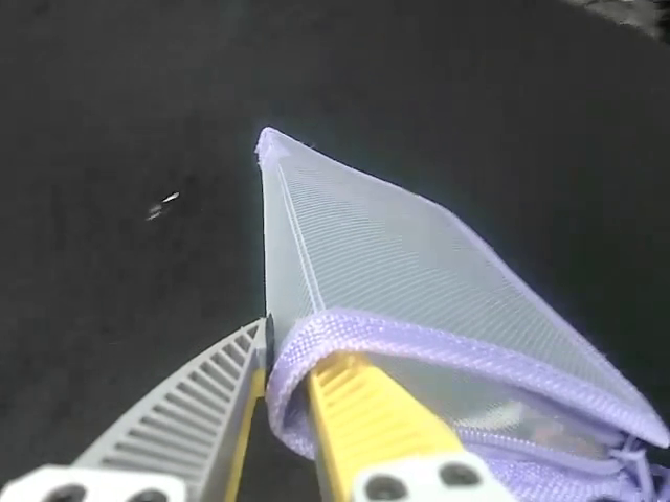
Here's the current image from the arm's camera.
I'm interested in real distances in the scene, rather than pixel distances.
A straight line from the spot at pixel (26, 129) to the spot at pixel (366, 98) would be two hundred twenty-eight millimetres long.
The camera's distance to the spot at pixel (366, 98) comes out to three hundred thirty-four millimetres.
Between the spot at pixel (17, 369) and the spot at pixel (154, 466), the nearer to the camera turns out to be the spot at pixel (154, 466).
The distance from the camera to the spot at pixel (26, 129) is three hundred fourteen millimetres.
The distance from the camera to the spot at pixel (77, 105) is three hundred eighteen millimetres.
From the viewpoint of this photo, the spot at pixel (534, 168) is three hundred thirty-five millimetres away.
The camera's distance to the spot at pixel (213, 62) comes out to three hundred twenty-nine millimetres.
